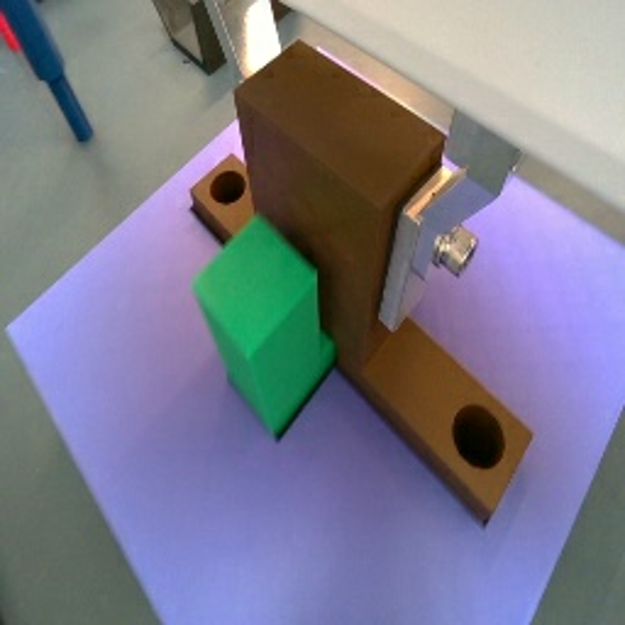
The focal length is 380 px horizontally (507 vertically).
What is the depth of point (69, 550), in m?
0.198
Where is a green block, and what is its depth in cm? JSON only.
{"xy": [257, 299], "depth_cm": 12.2}
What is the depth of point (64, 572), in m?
0.195
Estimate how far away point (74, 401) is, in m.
0.171
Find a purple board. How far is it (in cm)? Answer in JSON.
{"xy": [218, 518], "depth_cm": 14.9}
